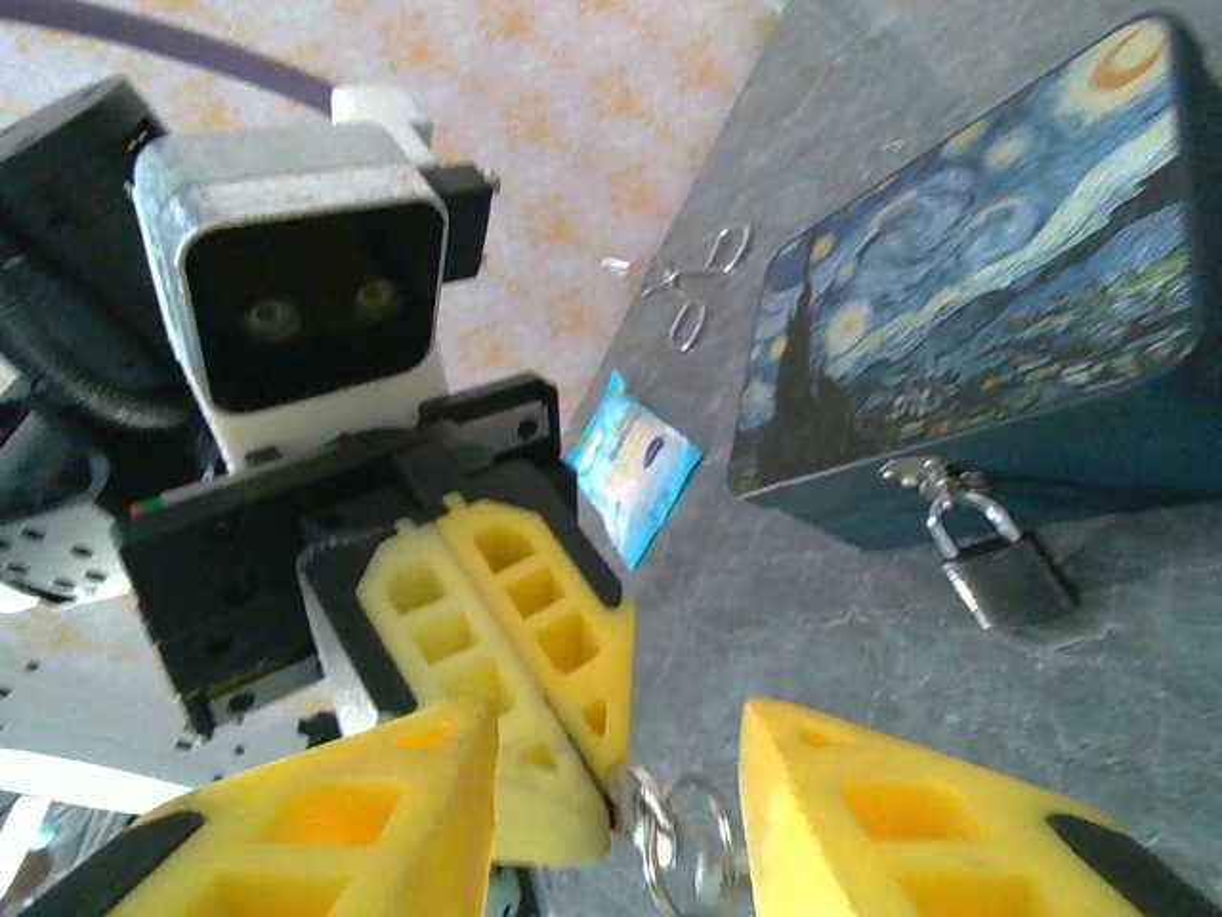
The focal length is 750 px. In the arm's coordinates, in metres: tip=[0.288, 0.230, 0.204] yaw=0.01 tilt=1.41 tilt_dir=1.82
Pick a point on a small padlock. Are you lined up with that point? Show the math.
Small padlock: pixel (1007, 566)
Where the gripper would land if it went straight down: (1129, 903)
Error right in the picture ≈ -0.012 m
Error up in the picture ≈ 0.108 m
Picture right, in the arm's axes = (cos(yaw), sin(yaw)) = (cos(0.01), sin(0.01)) = (1.000, 0.010)
Picture up, in the arm's axes = (-sin(yaw), cos(yaw)) = (-0.010, 1.000)
Move = error right · picture right + error up · picture up = -0.012 · (1.000, 0.010) + 0.108 · (-0.010, 1.000) = (-0.013, 0.108) m
Goal = tip + move = (0.288, 0.230) + (-0.013, 0.108) = (0.275, 0.338) m
Length of the move = √((-0.013)² + 0.108²) = 0.109 m
Lined up (within 0.02 m)? 0.109 ≥ 0.02, so no
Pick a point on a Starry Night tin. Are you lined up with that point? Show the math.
Starry Night tin: pixel (974, 325)
Where the gripper would land if it went straight down: (1129, 903)
Error right in the picture ≈ 0.032 m, ignoring height (the point only appears left of the landing spot because of the viewpoint)
Error up in the picture ≈ 0.148 m
Picture right, in the arm's axes = (cos(yaw), sin(yaw)) = (cos(0.01), sin(0.01)) = (1.000, 0.010)
Picture up, in the arm's axes = (-sin(yaw), cos(yaw)) = (-0.010, 1.000)
Move = error right · picture right + error up · picture up = 0.032 · (1.000, 0.010) + 0.148 · (-0.010, 1.000) = (0.031, 0.148) m
Goal = tip + move = (0.288, 0.230) + (0.031, 0.148) = (0.319, 0.378) m
Length of the move = √(0.031² + 0.148²) = 0.151 m
Lined up (within 0.02 m)? 0.151 ≥ 0.02, so no
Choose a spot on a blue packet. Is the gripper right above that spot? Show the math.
Blue packet: pixel (640, 461)
Where the gripper would land if it went straight down: (1129, 903)
Error right in the picture ≈ -0.219 m
Error up in the picture ≈ 0.345 m
Picture right, in the arm's axes = (cos(yaw), sin(yaw)) = (cos(0.01), sin(0.01)) = (1.000, 0.010)
Picture up, in the arm's axes = (-sin(yaw), cos(yaw)) = (-0.010, 1.000)
Move = error right · picture right + error up · picture up = -0.219 · (1.000, 0.010) + 0.345 · (-0.010, 1.000) = (-0.222, 0.343) m
Goal = tip + move = (0.288, 0.230) + (-0.222, 0.343) = (0.066, 0.573) m
Length of the move = √((-0.222)² + 0.343²) = 0.409 m
Lined up (within 0.02 m)? 0.409 ≥ 0.02, so no
